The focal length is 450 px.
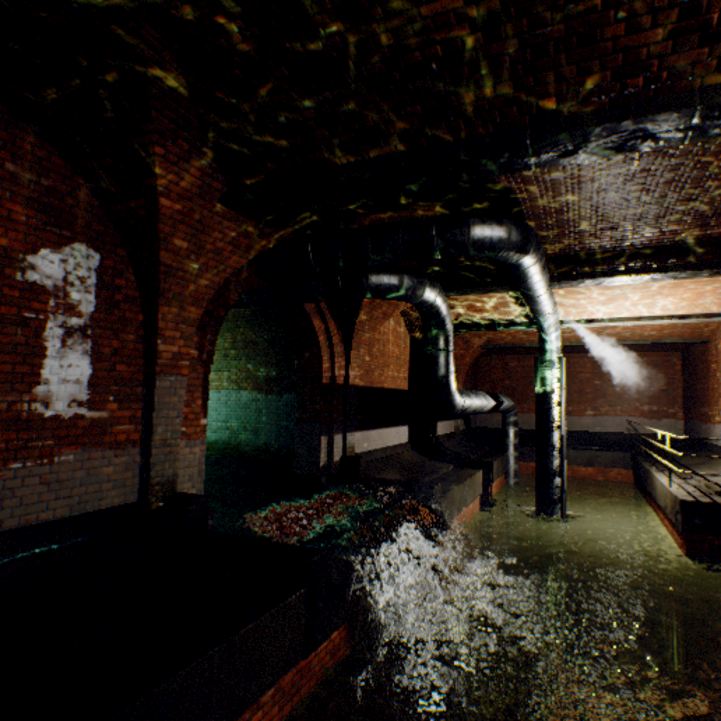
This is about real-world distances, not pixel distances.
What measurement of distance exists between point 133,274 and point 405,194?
11.5 feet

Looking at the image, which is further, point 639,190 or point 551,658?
point 551,658

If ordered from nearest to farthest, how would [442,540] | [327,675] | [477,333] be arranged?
[327,675] < [442,540] < [477,333]

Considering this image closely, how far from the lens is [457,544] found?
992 centimetres

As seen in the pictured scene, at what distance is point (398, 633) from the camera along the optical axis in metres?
7.73

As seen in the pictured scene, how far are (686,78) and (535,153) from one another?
118 cm

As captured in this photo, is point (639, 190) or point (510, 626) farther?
point (510, 626)

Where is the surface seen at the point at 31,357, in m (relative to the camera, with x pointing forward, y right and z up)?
(4.66, -3.25, 0.03)

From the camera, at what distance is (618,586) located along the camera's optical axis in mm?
16023

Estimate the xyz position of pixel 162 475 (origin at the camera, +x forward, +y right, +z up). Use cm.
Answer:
(577, -246, -145)

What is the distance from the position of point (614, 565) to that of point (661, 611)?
6294 mm

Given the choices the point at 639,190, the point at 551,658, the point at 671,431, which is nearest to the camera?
the point at 639,190

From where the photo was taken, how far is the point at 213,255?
596 centimetres

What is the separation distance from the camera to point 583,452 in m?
18.9

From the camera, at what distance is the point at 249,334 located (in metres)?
11.2

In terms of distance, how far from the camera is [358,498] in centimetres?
902

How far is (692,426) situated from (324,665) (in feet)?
61.5

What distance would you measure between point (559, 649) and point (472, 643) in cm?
256

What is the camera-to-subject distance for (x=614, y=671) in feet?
36.7

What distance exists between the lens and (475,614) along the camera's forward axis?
40.3 ft

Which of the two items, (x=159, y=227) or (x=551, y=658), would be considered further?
(x=551, y=658)

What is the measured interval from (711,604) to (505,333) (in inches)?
413

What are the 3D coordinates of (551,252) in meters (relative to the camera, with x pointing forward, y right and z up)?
(7.61, 3.34, 1.89)
